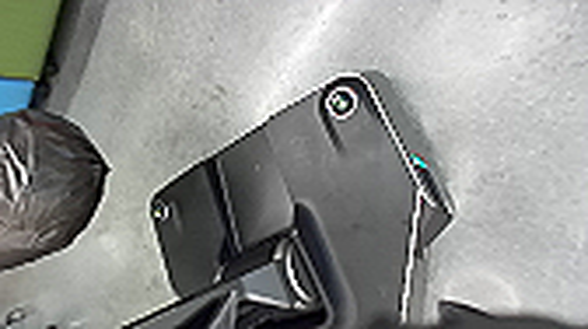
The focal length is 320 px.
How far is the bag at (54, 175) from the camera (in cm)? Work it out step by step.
Physical size ≈ 23.2 cm
Edge pixels: (54, 117), (54, 250)
Size in the image = 250 - 117 = 133 px
Depth = focal length × physical size / size in the image = 320 × 23.2 / 133 = 55.8 cm
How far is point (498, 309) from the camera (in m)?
0.711
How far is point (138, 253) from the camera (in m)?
1.318
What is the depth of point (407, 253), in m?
0.519
